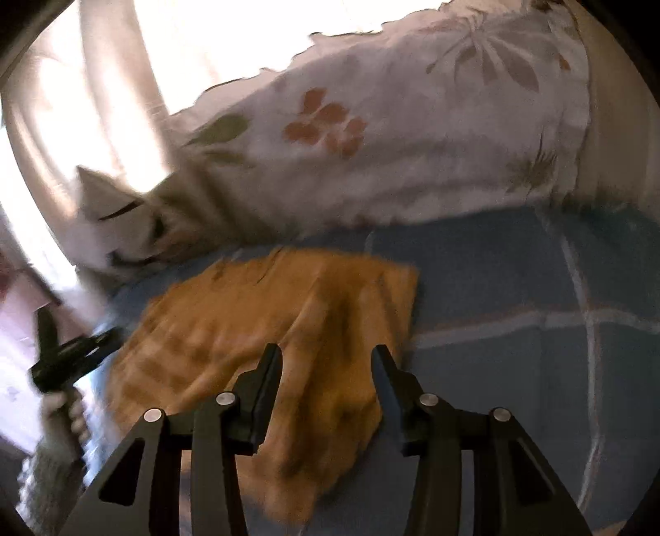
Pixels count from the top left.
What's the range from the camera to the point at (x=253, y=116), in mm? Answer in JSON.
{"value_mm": 211}
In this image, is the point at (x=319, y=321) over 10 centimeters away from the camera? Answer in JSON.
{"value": true}
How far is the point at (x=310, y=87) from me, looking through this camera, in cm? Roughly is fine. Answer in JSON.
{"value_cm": 18}
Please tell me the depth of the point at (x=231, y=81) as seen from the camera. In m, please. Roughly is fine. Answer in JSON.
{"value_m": 0.21}
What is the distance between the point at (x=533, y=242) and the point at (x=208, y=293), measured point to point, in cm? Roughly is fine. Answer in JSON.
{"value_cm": 39}
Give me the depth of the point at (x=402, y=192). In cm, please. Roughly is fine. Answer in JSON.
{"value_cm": 25}
